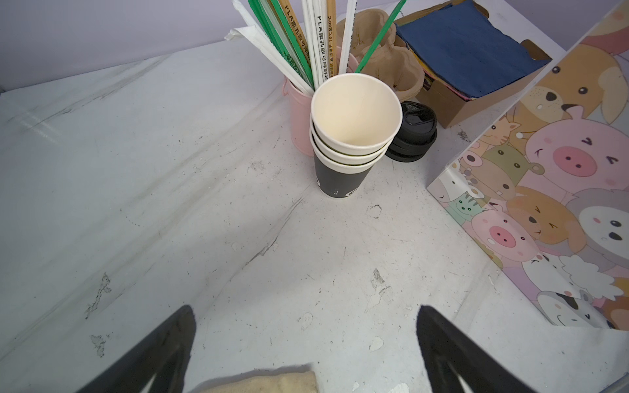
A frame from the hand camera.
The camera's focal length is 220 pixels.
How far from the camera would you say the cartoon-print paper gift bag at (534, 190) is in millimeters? 209 millimeters
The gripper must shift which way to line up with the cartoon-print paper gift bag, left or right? Right
